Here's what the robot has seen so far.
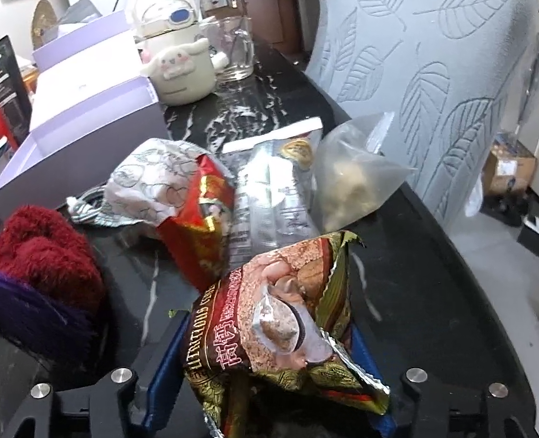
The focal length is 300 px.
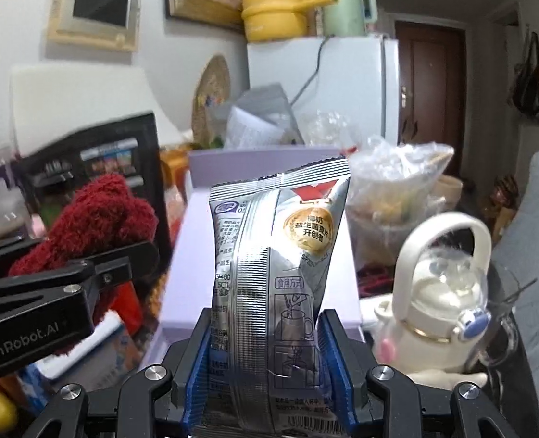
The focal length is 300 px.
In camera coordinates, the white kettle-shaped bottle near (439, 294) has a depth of 19 cm.
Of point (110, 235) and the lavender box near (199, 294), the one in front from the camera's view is point (110, 235).
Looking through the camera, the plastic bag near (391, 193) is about 40 cm away.
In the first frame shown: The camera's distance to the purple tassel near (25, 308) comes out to 10 cm.
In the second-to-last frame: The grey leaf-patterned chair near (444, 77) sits 28 cm from the camera.
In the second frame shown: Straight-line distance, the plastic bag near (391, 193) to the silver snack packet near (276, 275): 35 cm.
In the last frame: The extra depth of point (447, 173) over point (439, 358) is 308 cm.
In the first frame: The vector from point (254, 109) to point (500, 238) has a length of 124 cm.
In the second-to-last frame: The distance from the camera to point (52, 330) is 11 cm.
